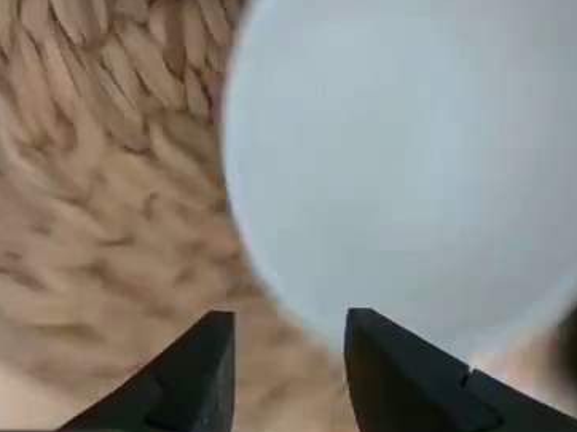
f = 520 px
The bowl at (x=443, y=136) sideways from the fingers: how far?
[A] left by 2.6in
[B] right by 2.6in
B
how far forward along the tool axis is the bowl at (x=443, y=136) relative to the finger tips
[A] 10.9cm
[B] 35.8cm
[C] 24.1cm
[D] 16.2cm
A
